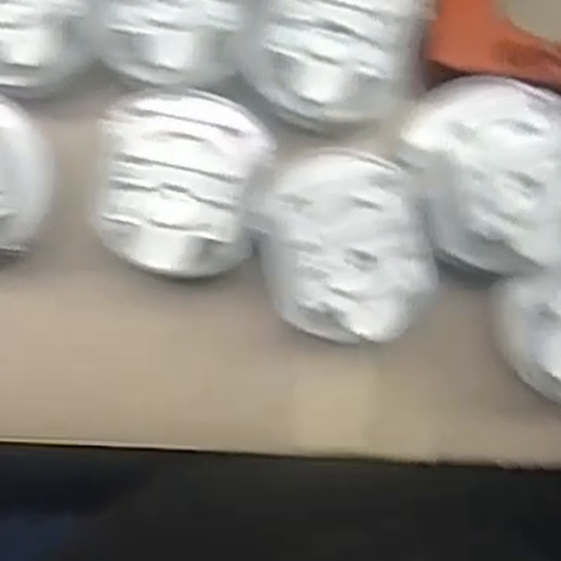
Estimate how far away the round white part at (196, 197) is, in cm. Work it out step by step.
Edge pixels: (187, 92), (187, 280)
True span ≈ 7.2 cm
Apparent span = 280 − 92 = 188 px
Focal length ≈ 920 px
Depth = focal length × true span ÷ apparent span = 920 × 7.2 ÷ 188 = 35.2 cm
